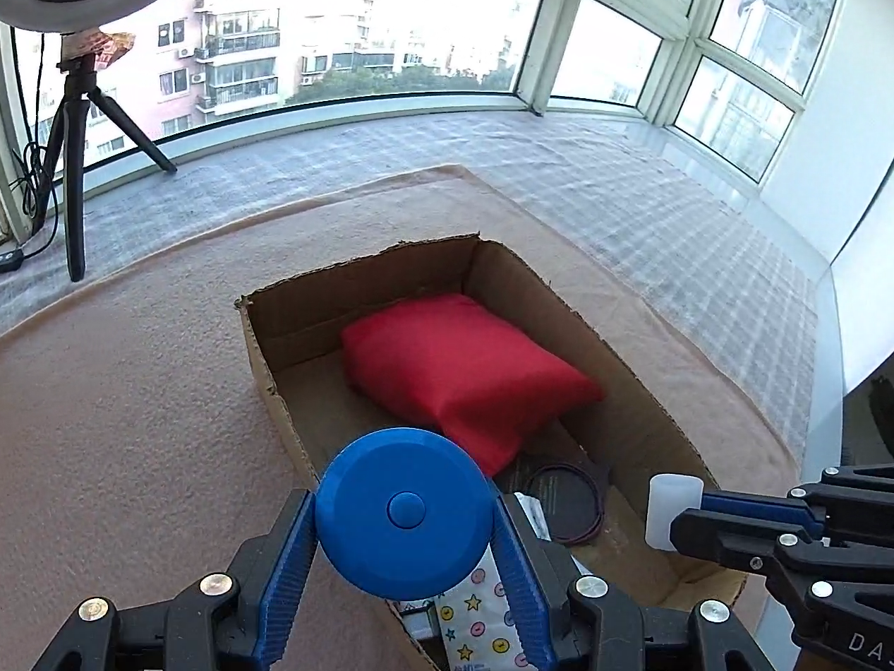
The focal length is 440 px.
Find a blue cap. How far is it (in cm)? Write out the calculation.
Location: (403, 505)
Opposite edges: (346, 446), (459, 580)
Apparent span = sqrt((459 - 346)^2 + (580 - 446)^2) = 175 px
Actual span ≈ 4.9 cm
Distance from the camera = focal length * actual span / apparent span = 440 * 4.9 / 175 = 12.3 cm
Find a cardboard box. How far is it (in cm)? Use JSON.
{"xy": [293, 321], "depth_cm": 24.2}
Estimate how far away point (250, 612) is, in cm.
7.2
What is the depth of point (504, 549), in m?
0.105
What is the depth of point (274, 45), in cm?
42.2
